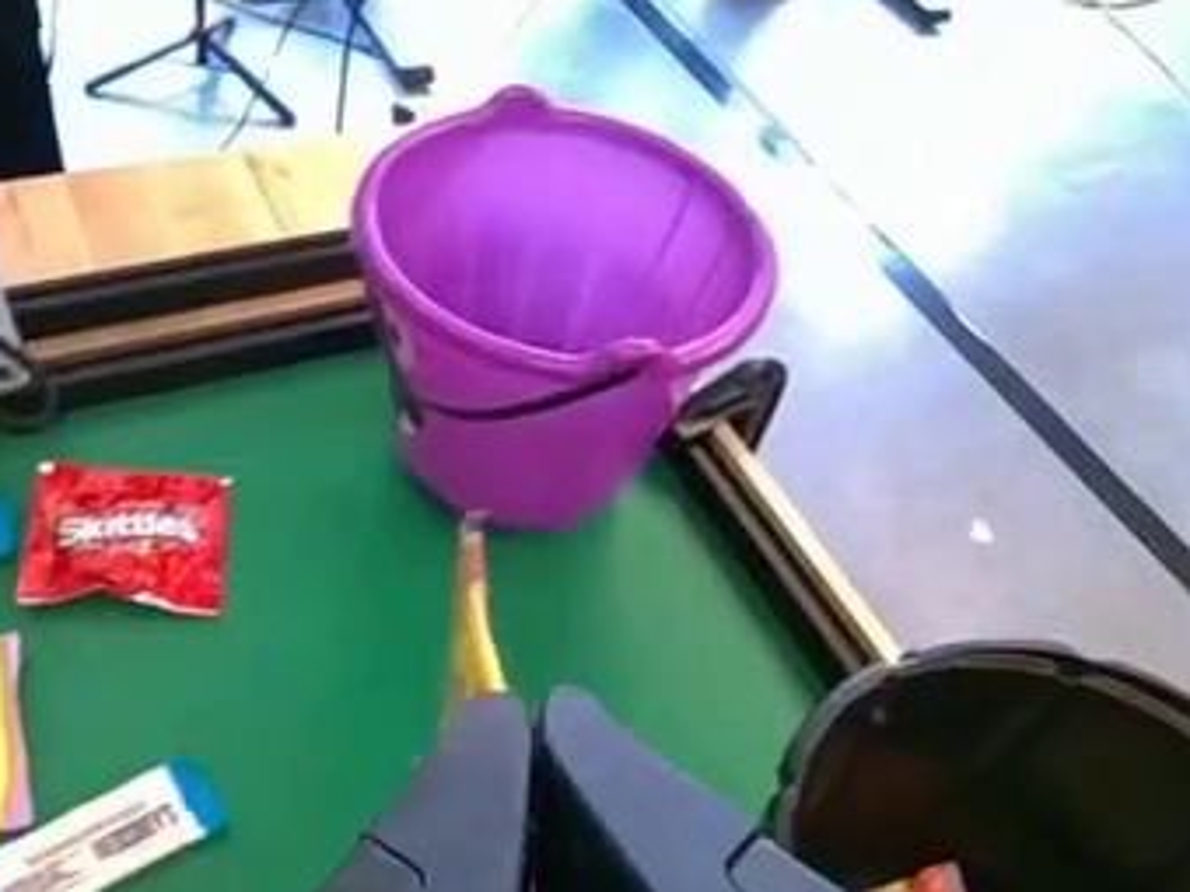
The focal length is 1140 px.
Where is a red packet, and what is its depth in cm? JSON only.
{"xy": [124, 526], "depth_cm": 48.3}
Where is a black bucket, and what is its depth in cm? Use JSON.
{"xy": [1006, 757], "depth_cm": 37.4}
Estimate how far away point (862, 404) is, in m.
1.924
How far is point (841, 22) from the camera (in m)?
2.822
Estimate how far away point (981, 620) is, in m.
1.648
